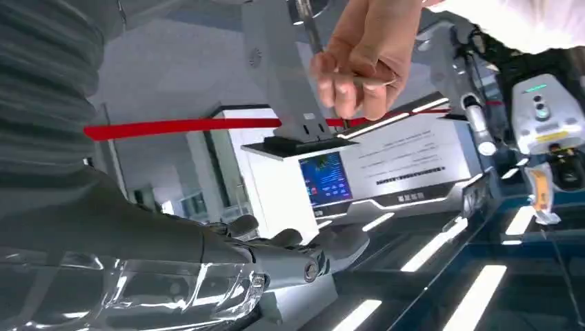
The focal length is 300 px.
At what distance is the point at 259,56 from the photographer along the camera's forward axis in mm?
1539

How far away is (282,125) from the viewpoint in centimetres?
150.3

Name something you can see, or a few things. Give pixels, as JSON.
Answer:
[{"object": "card", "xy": [378, 81]}]

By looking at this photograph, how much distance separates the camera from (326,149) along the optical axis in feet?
4.865
